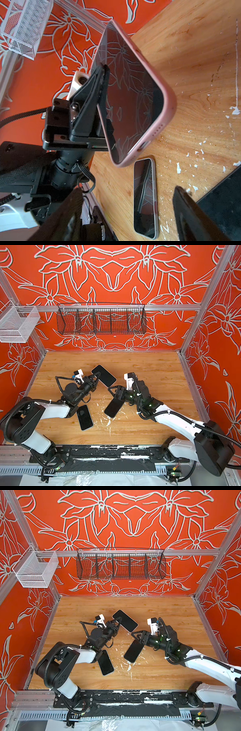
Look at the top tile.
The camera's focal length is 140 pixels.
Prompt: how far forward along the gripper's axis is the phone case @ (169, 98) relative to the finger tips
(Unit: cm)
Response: Around 1.0 centimetres to go.

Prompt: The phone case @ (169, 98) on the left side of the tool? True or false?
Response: False.

